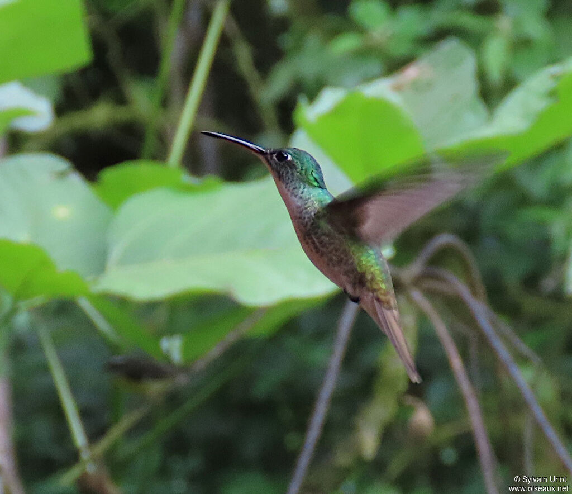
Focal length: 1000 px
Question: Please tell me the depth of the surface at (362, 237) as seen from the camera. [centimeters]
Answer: Somewhere near 29.4 cm.

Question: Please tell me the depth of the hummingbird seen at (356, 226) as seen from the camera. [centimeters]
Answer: Somewhere near 29.2 cm.

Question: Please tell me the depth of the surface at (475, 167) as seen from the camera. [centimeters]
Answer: Somewhere near 25.5 cm.

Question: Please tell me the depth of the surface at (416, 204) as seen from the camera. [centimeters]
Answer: Somewhere near 28.3 cm.

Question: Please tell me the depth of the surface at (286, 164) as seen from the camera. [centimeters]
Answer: Somewhere near 27.0 cm.

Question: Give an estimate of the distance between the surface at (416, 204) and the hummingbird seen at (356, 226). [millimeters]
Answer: I get 20 mm.

